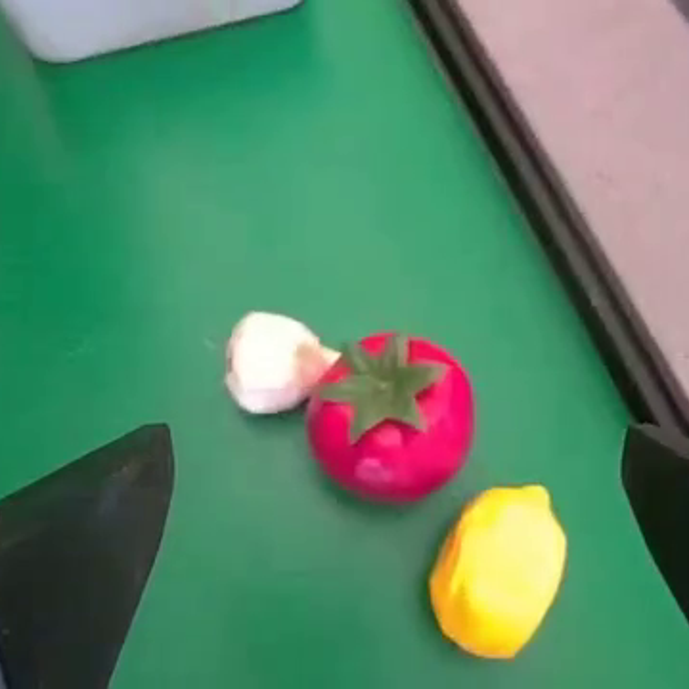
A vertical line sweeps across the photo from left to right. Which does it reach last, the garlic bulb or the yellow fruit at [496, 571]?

the yellow fruit

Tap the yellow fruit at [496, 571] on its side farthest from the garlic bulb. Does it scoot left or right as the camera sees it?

left

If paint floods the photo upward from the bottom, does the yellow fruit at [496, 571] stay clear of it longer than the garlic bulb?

no

